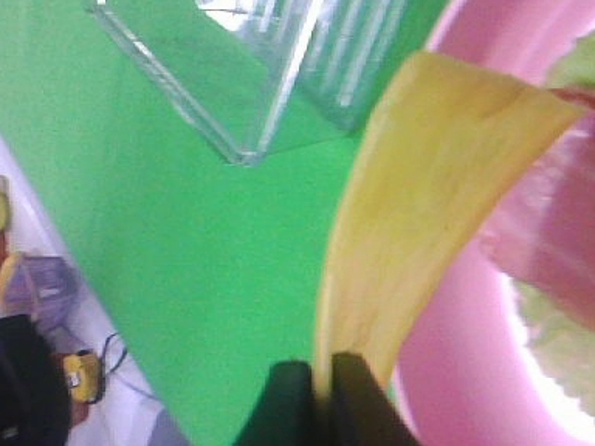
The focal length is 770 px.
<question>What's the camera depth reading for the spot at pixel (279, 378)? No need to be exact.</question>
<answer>The spot at pixel (279, 378) sits about 110 mm away.</answer>
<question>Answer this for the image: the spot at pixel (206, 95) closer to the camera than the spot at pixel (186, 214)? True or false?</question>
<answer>True.</answer>
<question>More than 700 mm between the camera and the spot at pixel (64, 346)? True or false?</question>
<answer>True.</answer>
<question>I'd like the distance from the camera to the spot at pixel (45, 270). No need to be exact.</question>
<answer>Its depth is about 1080 mm.</answer>
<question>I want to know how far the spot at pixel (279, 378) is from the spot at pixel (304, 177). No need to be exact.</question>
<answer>About 195 mm apart.</answer>
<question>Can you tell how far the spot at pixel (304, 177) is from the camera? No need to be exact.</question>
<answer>I'd say 301 mm.</answer>
